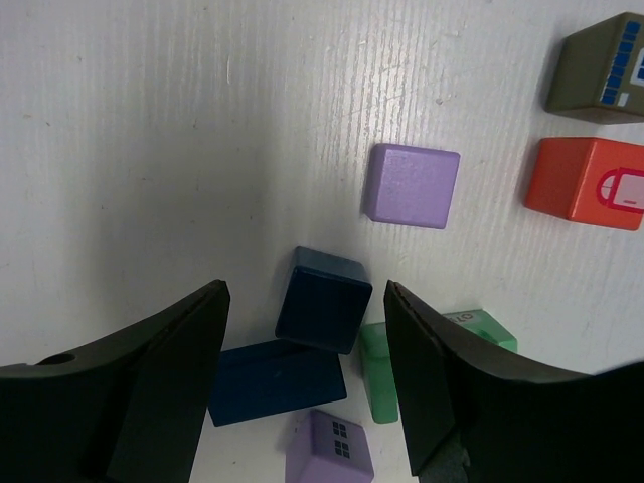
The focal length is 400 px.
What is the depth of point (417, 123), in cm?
15.7
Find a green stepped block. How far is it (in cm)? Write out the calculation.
Location: (374, 346)
Endpoints: (370, 325), (386, 423)
Size in pixels = sqrt((386 - 370)**2 + (423 - 325)**2) = 99 px
True size ~ 4.0 cm
Distance = focal length * true size / size in pixels = 400 * 4.0 / 99 = 16.2 cm
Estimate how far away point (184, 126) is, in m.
0.152
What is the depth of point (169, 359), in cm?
9.4
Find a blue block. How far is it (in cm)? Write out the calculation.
Location: (276, 376)
Endpoints: (265, 343), (280, 412)
Size in pixels = sqrt((280 - 265)**2 + (412 - 343)**2) = 71 px
True size ~ 3.0 cm
Distance = focal length * true size / size in pixels = 400 * 3.0 / 71 = 16.9 cm
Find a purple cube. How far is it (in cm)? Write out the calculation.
Location: (410, 180)
Endpoints: (368, 181), (452, 191)
Size in pixels = sqrt((452 - 368)**2 + (191 - 181)**2) = 85 px
True size ~ 3.2 cm
Distance = focal length * true size / size in pixels = 400 * 3.2 / 85 = 15.1 cm
